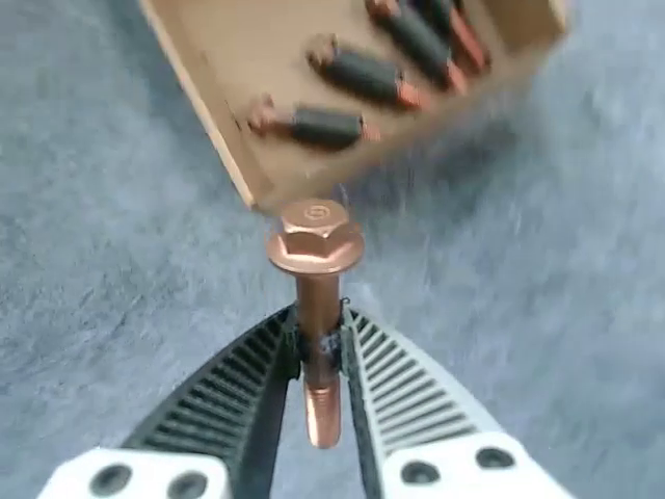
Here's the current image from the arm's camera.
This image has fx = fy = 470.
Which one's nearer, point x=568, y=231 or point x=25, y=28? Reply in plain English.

Pretty sure it's point x=568, y=231.

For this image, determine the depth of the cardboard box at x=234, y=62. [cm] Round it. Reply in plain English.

About 25 cm from the camera.

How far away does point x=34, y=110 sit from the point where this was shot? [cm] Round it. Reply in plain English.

Depth: 28 cm.

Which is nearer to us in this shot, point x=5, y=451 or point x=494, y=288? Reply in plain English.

The nearer one is point x=494, y=288.

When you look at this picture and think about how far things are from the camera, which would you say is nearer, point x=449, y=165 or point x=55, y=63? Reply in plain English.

Point x=449, y=165 is closest.

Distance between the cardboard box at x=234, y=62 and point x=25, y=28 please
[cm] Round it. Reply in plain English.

~14 cm

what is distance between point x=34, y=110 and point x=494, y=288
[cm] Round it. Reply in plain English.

It comes to 28 cm.

